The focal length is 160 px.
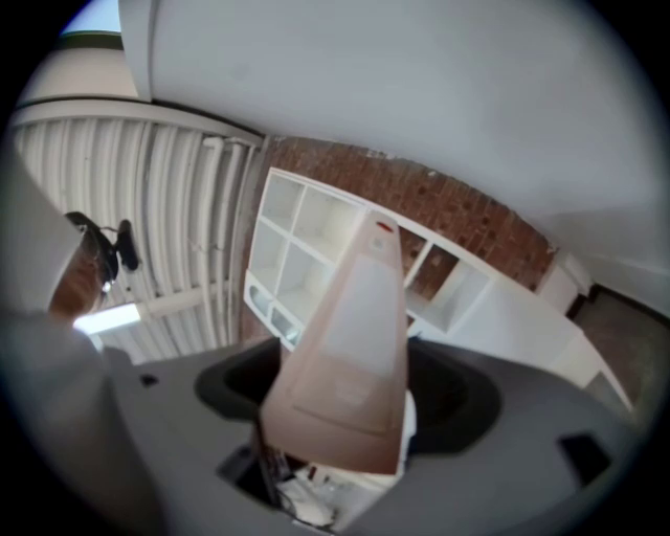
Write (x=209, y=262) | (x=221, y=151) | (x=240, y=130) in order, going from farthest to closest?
(x=209, y=262) > (x=240, y=130) > (x=221, y=151)

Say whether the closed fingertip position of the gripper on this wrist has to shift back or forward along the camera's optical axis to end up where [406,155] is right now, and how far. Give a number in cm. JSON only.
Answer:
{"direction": "forward", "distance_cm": 53.6}

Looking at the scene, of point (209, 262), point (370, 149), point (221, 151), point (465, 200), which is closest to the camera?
point (465, 200)

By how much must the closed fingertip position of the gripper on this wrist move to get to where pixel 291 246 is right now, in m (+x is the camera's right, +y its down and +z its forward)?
(-0.234, -0.150, 0.699)

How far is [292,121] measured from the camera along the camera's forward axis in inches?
27.09

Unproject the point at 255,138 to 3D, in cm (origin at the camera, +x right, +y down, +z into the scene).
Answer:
(-76.2, -118.3, 114.5)

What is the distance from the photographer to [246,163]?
110.8 cm

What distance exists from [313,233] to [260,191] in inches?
34.12

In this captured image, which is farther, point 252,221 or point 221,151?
point 252,221

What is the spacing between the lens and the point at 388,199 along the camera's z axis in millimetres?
788

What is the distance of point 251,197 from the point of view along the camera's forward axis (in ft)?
4.522

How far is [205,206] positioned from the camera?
1.026m

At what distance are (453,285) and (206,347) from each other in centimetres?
355.8

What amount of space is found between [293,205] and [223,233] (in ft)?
2.641

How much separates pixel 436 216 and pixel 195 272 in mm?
2419

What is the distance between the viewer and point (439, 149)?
423mm

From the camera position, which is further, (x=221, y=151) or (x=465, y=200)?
(x=221, y=151)

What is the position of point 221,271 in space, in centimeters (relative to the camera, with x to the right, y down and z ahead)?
(-122.1, 7.0, 144.2)

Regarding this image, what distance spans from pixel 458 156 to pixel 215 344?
9.861 ft

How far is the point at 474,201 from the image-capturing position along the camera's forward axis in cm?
58.1

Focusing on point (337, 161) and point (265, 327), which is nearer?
point (337, 161)

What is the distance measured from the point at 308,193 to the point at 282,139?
0.883m

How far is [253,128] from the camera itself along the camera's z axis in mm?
1007

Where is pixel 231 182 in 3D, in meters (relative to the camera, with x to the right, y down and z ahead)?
(-0.874, -0.683, 1.077)

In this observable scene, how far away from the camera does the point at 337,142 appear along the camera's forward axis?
0.861 metres

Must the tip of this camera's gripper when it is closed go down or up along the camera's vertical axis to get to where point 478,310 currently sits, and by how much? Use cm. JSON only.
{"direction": "down", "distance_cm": 9.4}

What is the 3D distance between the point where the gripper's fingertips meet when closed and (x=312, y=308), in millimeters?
892
